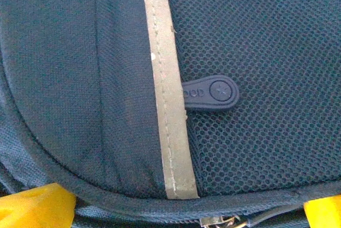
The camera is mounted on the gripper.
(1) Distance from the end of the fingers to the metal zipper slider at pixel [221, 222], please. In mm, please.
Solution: 16 millimetres away.
